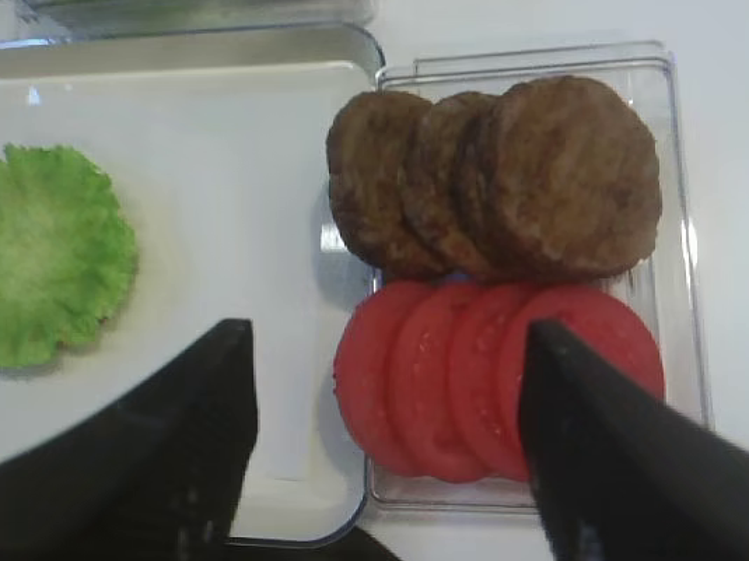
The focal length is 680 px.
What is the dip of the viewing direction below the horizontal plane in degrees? 75
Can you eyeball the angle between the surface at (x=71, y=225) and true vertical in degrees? 84
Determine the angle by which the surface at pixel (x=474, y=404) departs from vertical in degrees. 67
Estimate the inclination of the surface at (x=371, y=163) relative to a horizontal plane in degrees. 58
